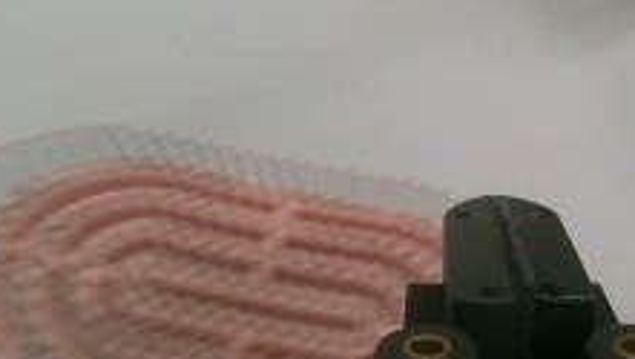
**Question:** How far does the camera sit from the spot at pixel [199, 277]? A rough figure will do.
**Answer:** 0.17m.

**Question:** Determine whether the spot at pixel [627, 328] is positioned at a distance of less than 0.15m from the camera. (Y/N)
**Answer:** Y.

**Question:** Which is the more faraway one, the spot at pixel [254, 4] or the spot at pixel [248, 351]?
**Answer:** I think the spot at pixel [254, 4].

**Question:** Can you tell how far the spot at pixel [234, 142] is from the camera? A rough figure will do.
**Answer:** About 0.19m from the camera.

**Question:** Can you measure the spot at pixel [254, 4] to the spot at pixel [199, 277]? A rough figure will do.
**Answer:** Straight line: 0.10m.

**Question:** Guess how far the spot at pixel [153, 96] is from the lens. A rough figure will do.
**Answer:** Roughly 0.20m from the viewpoint.

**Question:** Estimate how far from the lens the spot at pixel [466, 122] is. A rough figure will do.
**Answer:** Estimated at 0.19m.

